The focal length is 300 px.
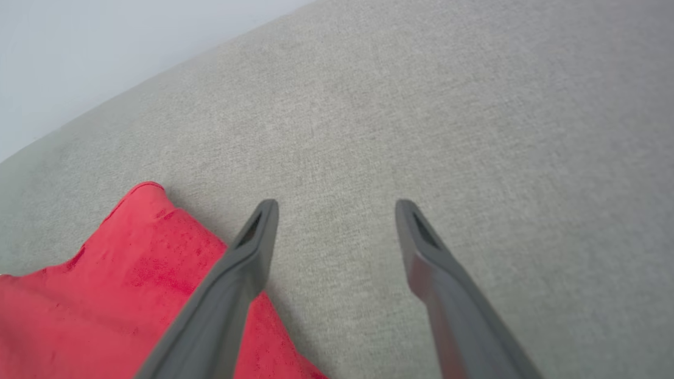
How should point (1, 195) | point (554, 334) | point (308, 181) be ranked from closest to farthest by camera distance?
point (554, 334)
point (308, 181)
point (1, 195)

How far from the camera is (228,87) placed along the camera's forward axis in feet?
1.059

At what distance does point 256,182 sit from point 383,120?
10.9cm

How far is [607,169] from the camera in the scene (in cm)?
16.5

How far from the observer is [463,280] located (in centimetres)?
7.4

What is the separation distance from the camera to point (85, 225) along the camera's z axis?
286 mm

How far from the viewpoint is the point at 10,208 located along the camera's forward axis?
1.233ft

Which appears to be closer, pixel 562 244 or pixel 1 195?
pixel 562 244

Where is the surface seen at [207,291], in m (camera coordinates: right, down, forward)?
(-0.031, 0.024, 0.070)

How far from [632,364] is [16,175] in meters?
0.714

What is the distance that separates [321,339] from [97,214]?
26.4 cm

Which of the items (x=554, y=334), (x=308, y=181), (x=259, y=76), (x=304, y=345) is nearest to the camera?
(x=554, y=334)

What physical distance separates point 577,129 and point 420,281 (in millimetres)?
168

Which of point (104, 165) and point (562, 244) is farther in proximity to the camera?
point (104, 165)

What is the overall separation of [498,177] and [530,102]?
61 millimetres

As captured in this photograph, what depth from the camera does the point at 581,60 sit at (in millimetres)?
202

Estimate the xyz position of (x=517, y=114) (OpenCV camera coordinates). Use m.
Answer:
(0.118, -0.049, 0.196)

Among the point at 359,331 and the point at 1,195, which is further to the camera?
the point at 1,195

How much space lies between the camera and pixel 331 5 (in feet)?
1.135

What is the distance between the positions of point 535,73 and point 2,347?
449 mm

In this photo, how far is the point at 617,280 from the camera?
14.1cm

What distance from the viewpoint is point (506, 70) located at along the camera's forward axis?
0.706ft

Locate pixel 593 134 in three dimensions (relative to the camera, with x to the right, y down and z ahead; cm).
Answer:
(15.3, -3.3, 17.6)
